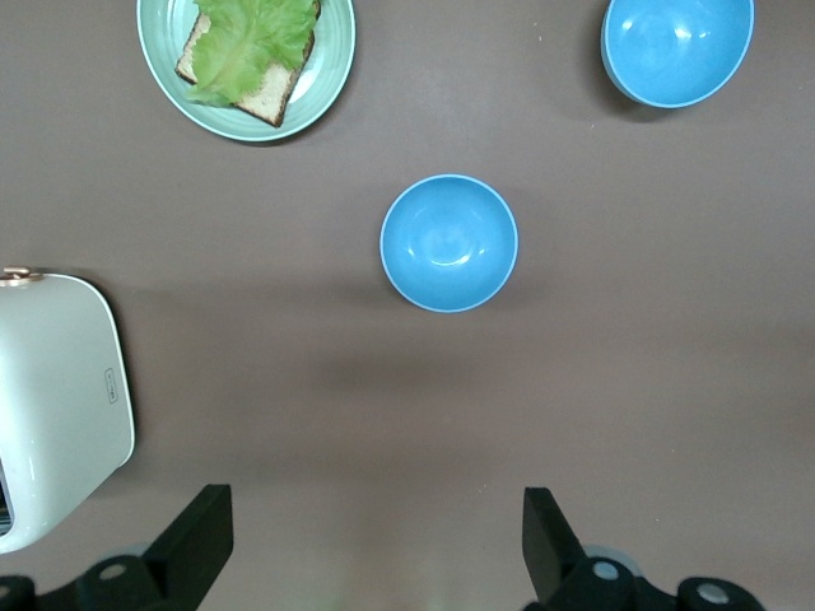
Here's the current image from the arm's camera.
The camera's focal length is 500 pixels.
Prompt: side-to-side offset of the lettuce leaf at <252, 35> from fingertips
Tell me briefly.
Response: About 135 mm left, I think.

Prompt: How far do I shift left or right to line up with the blue bowl at <448, 241>? Tell me briefly.
Response: Close to 48 mm right.

Prompt: Up or down in the image to point at the lettuce leaf at <252, 35>? Tell me briefly.
Response: Up, in the camera frame.

Prompt: What forward distance along the gripper's pointing direction separates the fingertips from the blue bowl at <448, 241>? Tell me briefly.
Response: Still 360 mm.

